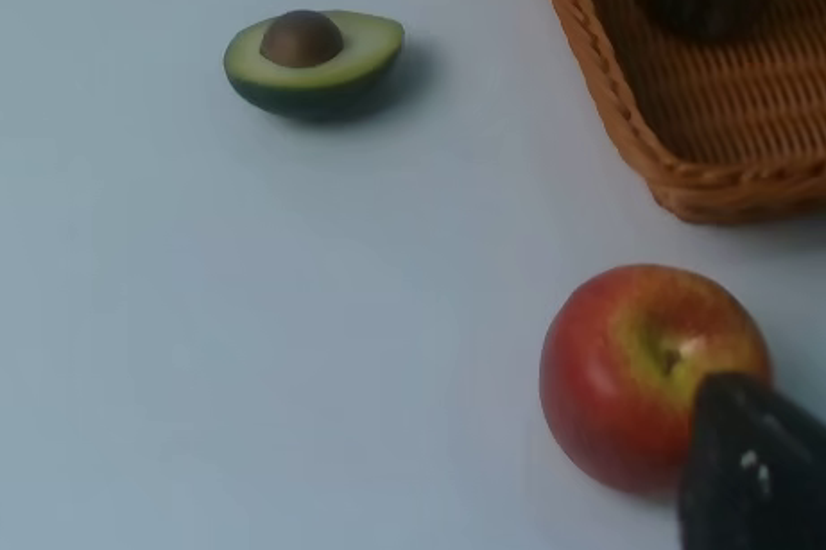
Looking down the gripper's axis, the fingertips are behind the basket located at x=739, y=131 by 35.5 centimeters.
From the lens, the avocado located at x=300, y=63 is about 50.3 centimeters away.
